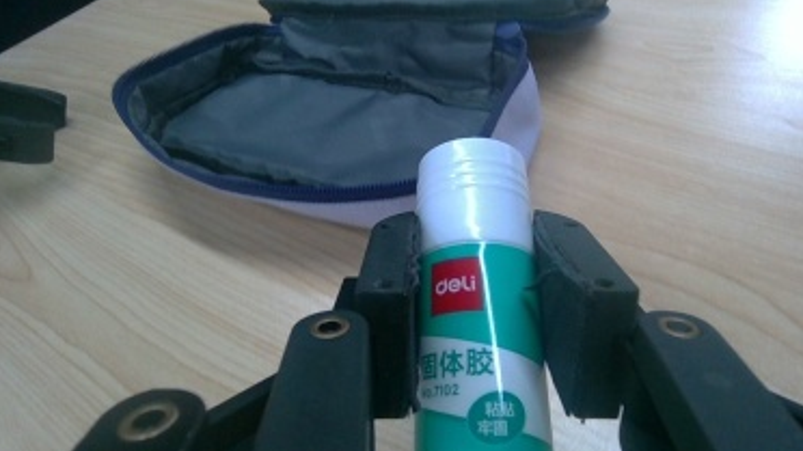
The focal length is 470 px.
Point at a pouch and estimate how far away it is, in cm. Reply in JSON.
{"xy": [294, 111], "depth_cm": 27.2}
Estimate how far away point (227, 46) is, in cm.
29.4
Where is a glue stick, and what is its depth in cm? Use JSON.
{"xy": [484, 413], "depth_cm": 7.6}
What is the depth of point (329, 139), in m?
0.251
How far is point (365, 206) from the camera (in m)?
0.180
